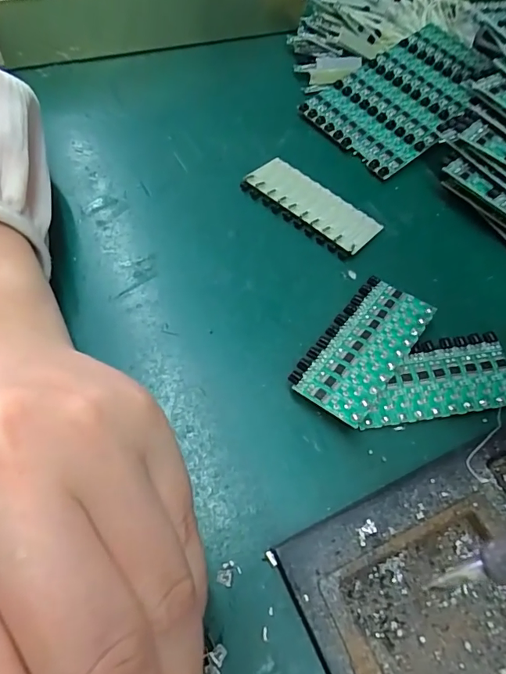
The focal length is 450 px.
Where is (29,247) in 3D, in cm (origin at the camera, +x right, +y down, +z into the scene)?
(-8.9, -3.6, 17.9)

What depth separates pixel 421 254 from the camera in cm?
25.2

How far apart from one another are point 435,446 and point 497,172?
0.157 meters

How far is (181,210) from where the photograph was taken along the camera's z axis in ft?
0.845

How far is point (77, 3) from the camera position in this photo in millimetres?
286

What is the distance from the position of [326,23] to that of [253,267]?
20.2 cm

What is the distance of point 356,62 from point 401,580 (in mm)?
318

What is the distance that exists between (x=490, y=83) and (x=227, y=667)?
306mm

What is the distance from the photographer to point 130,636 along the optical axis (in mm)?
88

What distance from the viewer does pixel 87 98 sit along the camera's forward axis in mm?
312

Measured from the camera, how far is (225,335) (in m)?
0.219

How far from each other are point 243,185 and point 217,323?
0.311 ft

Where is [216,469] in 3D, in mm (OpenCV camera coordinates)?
(-15, 55, 188)

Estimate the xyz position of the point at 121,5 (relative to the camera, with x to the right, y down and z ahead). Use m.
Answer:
(-0.087, -0.220, 0.298)

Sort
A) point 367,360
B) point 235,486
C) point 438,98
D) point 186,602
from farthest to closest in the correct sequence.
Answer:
point 438,98, point 367,360, point 235,486, point 186,602

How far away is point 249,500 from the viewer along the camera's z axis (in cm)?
18.4

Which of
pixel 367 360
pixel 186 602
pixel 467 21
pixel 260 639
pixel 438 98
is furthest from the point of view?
pixel 467 21

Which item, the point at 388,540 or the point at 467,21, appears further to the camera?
the point at 467,21

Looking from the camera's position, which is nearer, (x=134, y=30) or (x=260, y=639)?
(x=260, y=639)

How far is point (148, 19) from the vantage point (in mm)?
308

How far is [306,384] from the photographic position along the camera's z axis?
19.8cm

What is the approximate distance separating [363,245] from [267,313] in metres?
0.071

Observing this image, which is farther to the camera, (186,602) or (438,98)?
(438,98)
